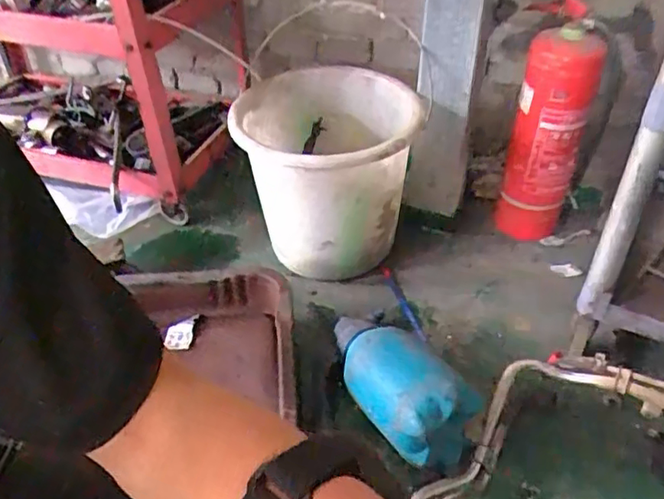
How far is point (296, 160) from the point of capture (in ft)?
2.880

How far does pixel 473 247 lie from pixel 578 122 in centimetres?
29.4

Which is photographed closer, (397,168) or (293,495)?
(293,495)

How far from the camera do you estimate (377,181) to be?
3.124ft

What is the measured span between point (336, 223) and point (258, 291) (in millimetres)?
177

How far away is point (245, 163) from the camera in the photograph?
131.8cm

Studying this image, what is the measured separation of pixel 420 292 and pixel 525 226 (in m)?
0.282

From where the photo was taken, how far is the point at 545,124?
1.000 metres

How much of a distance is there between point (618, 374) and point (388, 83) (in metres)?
0.586

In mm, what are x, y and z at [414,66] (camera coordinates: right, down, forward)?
(157, -351, 1125)

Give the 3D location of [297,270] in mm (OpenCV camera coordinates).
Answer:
(-66, 40, 1122)

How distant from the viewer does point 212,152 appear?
4.450 feet

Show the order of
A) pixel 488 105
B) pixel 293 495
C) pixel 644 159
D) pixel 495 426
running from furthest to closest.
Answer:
pixel 488 105 > pixel 495 426 > pixel 644 159 > pixel 293 495

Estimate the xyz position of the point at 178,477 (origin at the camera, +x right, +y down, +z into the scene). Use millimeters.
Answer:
(-67, 100, 258)

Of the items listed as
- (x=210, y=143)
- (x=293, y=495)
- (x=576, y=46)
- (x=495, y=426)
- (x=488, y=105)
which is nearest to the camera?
(x=293, y=495)

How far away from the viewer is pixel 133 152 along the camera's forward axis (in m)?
1.169

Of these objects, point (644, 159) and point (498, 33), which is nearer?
point (644, 159)

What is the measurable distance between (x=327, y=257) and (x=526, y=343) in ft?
1.231

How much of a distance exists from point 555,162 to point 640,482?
1.758ft

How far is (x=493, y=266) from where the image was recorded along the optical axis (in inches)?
44.19

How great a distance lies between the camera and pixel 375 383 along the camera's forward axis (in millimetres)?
809

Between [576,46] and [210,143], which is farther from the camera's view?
[210,143]

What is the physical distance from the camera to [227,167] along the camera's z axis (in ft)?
4.426
